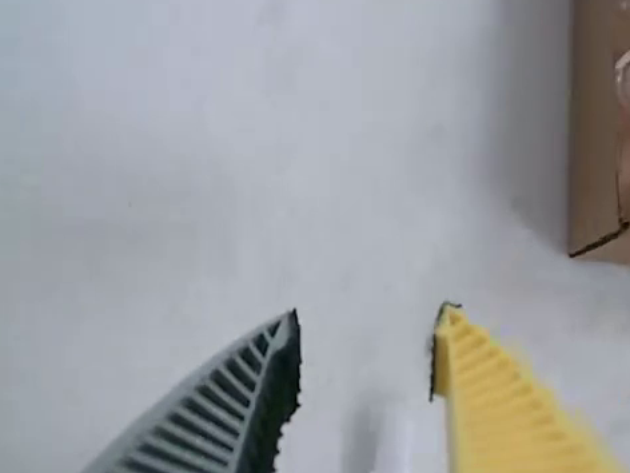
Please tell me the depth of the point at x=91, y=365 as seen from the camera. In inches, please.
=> 9.2
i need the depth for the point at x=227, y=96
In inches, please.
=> 9.6
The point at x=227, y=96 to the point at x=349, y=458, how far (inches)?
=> 5.8
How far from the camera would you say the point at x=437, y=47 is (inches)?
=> 9.8
